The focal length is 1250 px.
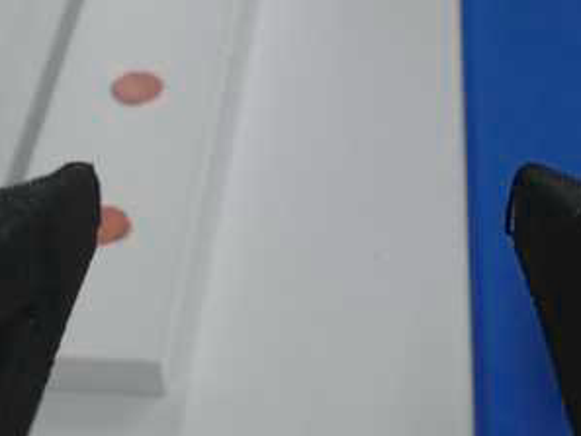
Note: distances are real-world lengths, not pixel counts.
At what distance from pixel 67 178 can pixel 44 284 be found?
15 millimetres

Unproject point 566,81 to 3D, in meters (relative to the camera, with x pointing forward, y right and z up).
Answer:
(0.454, 0.101, 0.050)

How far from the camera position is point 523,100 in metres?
0.448

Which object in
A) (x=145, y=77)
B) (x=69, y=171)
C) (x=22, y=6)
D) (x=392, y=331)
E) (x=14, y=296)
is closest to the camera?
(x=14, y=296)

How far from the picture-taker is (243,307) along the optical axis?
0.388 meters

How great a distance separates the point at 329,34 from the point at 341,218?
0.305 feet

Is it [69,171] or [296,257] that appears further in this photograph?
[296,257]

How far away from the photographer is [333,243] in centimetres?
40.4

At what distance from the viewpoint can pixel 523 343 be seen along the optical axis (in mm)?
379

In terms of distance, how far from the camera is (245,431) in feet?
1.179

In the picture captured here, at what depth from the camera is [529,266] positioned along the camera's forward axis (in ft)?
0.523

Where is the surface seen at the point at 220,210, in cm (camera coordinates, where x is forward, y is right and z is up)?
(41.5, -2.3, 0.3)

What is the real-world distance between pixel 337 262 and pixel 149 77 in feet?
0.317

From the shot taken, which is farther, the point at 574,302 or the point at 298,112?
the point at 298,112

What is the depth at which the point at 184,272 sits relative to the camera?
1.237 feet

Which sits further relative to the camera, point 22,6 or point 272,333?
point 22,6

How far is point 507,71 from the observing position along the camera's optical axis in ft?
1.504

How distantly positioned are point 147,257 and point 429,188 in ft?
0.328

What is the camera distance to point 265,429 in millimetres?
360

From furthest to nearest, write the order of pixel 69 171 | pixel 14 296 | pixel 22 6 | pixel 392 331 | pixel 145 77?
pixel 22 6, pixel 145 77, pixel 392 331, pixel 69 171, pixel 14 296

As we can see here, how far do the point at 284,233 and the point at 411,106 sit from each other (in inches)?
2.91

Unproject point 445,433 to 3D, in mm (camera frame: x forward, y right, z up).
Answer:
(357, 44, -61)

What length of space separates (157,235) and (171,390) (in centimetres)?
4.8
